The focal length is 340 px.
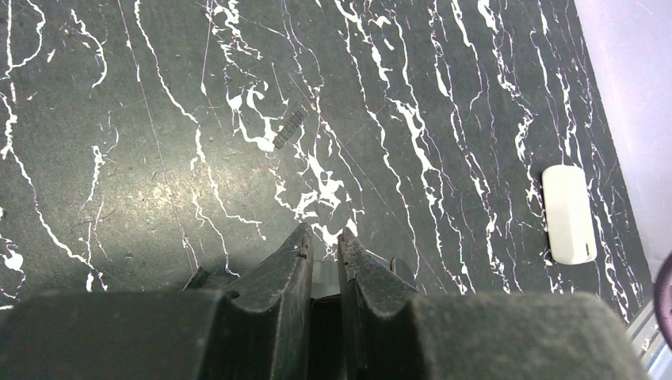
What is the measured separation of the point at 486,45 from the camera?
358mm

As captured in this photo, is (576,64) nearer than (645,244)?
Yes

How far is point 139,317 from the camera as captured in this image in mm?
32

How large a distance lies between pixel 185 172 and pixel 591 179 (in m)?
0.494

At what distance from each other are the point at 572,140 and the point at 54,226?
0.522 m

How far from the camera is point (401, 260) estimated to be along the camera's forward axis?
0.257m

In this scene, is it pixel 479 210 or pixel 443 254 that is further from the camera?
pixel 479 210

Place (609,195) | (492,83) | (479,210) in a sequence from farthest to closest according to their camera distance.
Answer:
(609,195)
(492,83)
(479,210)

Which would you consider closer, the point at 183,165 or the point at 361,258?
the point at 361,258

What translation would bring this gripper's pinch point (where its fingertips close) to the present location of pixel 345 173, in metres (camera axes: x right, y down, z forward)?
(0.013, -0.031, 0.093)

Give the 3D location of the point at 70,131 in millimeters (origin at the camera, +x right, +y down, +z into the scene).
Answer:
(-125, -30, 163)

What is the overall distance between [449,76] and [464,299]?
0.326m

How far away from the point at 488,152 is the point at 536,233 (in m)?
0.107

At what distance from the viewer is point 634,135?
49.4cm

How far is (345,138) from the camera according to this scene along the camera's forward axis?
247 millimetres

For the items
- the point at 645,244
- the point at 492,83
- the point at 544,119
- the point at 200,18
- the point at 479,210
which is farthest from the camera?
the point at 645,244

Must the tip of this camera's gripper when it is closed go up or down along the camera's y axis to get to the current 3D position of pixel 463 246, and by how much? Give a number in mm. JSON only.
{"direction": "down", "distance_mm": 28}

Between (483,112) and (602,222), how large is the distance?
0.260 m

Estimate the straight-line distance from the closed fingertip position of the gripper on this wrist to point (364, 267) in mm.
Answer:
55

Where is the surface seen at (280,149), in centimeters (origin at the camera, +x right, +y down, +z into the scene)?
(-3.2, -2.8, 21.9)

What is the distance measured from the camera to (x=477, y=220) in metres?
0.310

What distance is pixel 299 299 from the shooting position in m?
0.087

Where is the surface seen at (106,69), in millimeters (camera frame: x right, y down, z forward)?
(-115, -64, 174)

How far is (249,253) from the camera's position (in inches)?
7.85

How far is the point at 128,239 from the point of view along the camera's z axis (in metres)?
0.169

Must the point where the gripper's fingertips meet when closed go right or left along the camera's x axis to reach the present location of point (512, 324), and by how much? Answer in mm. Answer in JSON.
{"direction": "right", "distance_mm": 19}
